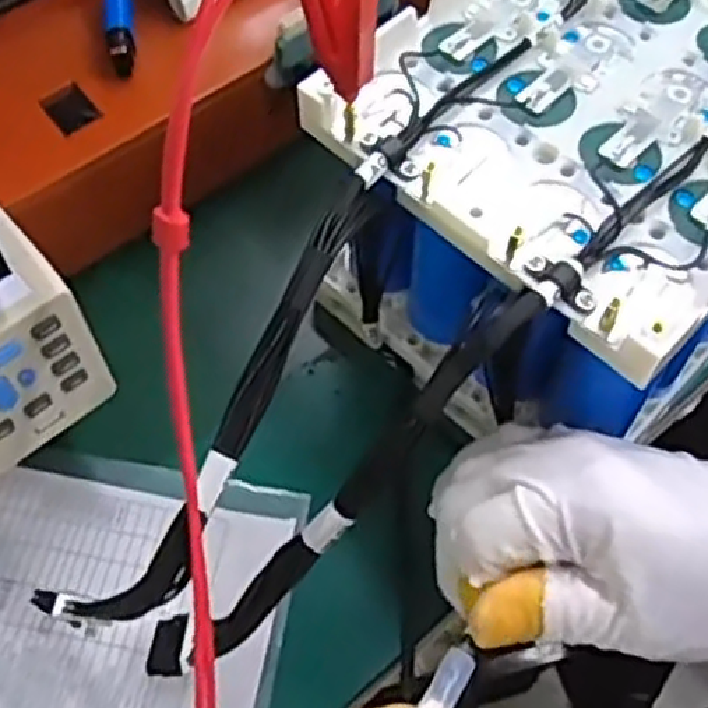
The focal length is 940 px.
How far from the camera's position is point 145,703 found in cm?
42.0

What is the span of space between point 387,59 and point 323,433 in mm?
184

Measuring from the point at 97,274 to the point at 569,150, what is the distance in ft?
0.829

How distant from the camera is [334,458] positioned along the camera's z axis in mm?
460

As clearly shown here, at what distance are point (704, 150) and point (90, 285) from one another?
0.999 ft

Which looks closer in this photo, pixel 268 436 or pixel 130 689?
pixel 130 689

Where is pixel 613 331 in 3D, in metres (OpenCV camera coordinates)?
(0.090, -0.009, 0.330)

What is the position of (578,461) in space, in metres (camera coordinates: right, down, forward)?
(0.078, 0.036, 0.335)

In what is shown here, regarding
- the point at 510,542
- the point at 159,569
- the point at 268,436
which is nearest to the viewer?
the point at 510,542

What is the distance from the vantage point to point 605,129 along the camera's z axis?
377 mm

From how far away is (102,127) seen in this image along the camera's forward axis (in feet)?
1.526

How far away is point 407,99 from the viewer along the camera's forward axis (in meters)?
0.376

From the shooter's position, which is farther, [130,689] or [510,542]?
[130,689]

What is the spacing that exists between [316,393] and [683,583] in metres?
0.214

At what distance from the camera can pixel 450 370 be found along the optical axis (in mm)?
339

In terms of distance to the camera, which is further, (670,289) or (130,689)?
(130,689)

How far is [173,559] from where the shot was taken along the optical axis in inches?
14.21

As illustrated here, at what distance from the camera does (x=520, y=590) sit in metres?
0.328

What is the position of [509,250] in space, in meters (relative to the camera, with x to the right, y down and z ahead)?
(0.057, -0.039, 0.347)

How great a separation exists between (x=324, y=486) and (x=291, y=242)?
15.0 cm

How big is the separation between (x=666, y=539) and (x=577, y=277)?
0.091 metres

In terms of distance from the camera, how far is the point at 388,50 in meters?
0.389

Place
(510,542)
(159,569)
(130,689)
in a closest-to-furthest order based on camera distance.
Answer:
(510,542) → (159,569) → (130,689)
